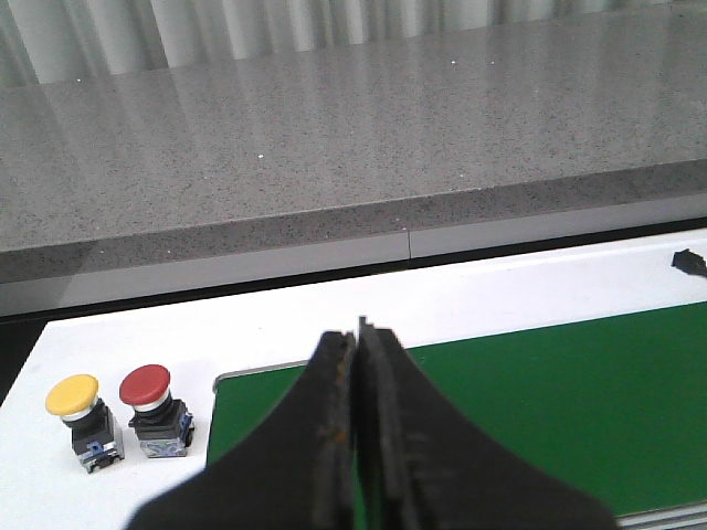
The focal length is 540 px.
Teleop here, how wide is the red button at pixel (146,383) so I can set the jaws in millimetres? Tell me briefly.
Answer:
Approximately 38 mm.
What's the range from the camera to the red button at pixel (146,383) in millimetres? Tell me briefly.
Answer:
421 mm.
